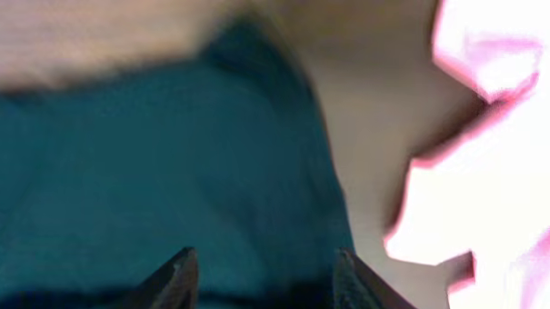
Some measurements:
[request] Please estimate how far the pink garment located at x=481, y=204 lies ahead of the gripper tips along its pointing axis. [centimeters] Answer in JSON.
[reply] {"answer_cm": 9.5}
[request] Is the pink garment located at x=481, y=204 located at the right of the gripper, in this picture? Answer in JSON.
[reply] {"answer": true}
